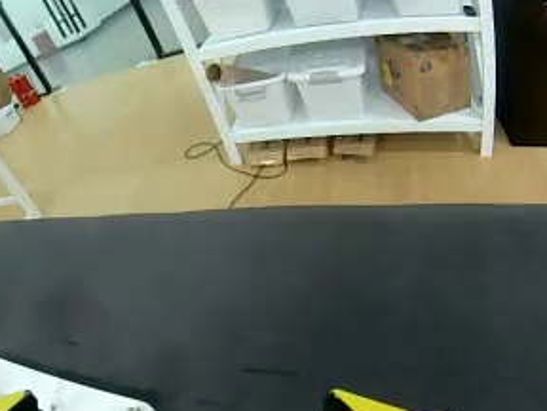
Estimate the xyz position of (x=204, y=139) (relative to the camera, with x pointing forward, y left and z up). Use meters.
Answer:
(2.008, 0.343, 0.336)

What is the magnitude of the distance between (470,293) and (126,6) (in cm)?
336.8

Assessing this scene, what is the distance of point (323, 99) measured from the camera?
153.1 centimetres

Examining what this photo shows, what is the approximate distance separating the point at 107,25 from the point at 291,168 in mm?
2412

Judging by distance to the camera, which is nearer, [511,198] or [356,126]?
[511,198]

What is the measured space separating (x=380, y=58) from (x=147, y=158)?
1256 mm

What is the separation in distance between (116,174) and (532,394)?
6.751 feet

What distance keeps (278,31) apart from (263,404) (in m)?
1.333

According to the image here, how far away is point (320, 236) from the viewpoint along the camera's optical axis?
0.372 m

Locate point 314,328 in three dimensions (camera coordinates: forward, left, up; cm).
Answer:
(30.2, -3.3, -9.4)

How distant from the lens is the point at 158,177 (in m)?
1.856

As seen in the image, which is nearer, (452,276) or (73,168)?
(452,276)

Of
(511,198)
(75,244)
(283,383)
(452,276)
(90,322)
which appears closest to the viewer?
(283,383)

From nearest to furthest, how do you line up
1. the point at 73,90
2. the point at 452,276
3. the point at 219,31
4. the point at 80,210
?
the point at 452,276, the point at 219,31, the point at 80,210, the point at 73,90

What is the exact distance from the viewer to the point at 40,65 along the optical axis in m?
3.245

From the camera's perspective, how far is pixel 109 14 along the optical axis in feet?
9.571

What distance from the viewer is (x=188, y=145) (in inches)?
78.79

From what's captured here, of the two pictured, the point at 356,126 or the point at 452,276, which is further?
the point at 356,126

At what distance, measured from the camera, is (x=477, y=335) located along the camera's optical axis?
0.852 ft

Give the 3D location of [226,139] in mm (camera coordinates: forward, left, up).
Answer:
(1718, 194, 284)

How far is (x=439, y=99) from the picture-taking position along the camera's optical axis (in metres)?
1.372

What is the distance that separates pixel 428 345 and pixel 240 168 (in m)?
1.521

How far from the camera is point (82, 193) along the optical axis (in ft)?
6.396
